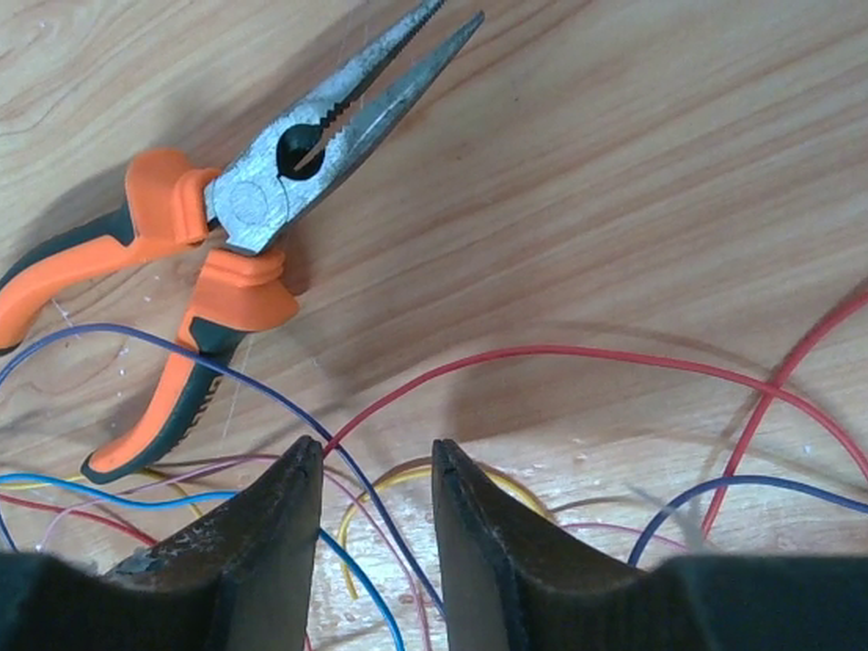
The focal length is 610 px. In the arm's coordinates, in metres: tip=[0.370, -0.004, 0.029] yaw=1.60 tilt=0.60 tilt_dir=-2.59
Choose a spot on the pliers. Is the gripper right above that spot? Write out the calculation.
Pliers: pixel (176, 203)
Where the gripper would land: (372, 429)
Gap right in the picture ≈ -0.036 m
Gap up in the picture ≈ 0.058 m
Picture right, in the arm's axes = (cos(yaw), sin(yaw)) = (cos(1.60), sin(1.60)) = (-0.029, 1.000)
Picture up, in the arm's axes = (-sin(yaw), cos(yaw)) = (-1.000, -0.029)
Move = gap right × picture right + gap up × picture up = -0.036 × (-0.029, 1.000) + 0.058 × (-1.000, -0.029) = (-0.057, -0.038) m
Target = tip + move = (0.370, -0.004) + (-0.057, -0.038) = (0.313, -0.042) m
Length of the move = √((-0.057)² + (-0.038)²) = 0.069 m
Lined up (within 0.02 m)? 0.069 ≥ 0.02, so no
